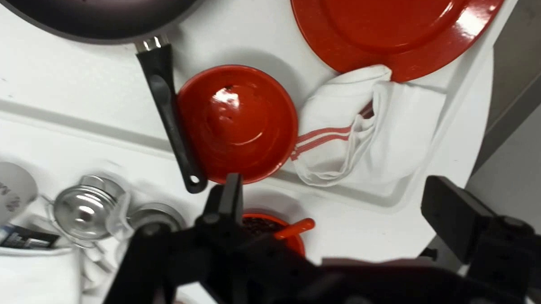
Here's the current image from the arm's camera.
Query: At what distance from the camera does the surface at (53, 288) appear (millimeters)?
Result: 534 millimeters
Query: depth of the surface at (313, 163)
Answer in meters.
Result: 0.474 meters
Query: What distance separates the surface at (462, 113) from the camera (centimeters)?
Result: 47.0 centimeters
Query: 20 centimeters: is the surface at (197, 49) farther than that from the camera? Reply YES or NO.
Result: YES
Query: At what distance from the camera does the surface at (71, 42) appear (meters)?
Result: 0.426 meters
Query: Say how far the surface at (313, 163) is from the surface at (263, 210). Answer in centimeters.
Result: 12.3 centimeters
